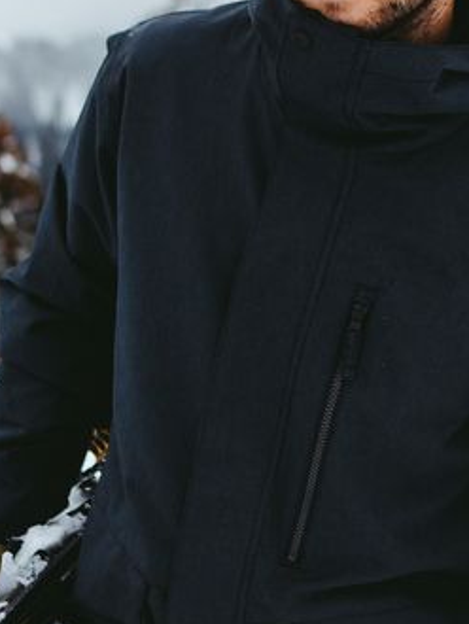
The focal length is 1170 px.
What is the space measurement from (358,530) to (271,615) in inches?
8.1

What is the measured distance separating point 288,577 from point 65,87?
69.0m

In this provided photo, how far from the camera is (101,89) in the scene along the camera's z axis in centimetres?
226

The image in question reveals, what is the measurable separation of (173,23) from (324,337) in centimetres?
71

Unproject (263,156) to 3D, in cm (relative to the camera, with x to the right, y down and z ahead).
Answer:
(5, -26, 200)

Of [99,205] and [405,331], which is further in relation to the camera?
[99,205]

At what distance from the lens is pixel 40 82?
264 feet

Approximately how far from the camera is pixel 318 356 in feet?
6.19

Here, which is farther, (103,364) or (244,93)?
(103,364)

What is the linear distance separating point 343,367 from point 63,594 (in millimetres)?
810

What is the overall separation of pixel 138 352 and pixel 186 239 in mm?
228

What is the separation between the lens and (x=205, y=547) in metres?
1.95

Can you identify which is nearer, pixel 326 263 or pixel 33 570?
pixel 326 263

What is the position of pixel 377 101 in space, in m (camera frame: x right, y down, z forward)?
(0.22, -0.33, 1.83)

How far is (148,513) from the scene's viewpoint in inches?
81.3

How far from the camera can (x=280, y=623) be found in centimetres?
194

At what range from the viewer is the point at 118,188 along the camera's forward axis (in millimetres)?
2155

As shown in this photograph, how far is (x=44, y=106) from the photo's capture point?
52272 millimetres

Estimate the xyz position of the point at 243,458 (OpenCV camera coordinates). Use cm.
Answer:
(1, 24, 193)

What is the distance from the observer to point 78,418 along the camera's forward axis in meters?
2.50

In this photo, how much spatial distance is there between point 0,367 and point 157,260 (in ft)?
1.87
